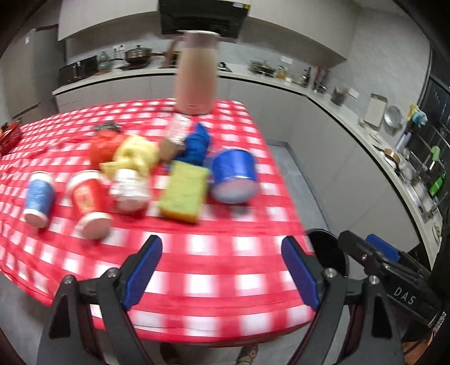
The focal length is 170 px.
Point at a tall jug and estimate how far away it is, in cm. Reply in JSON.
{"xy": [196, 82], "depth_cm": 40.0}
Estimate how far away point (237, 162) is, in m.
0.239
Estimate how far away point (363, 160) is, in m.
0.915
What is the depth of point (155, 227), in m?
0.231
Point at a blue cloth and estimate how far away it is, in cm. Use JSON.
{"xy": [197, 142], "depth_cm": 31.1}
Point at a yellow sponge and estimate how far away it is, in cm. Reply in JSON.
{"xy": [182, 200], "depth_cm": 24.4}
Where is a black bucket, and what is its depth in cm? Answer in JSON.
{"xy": [330, 256], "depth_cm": 50.8}
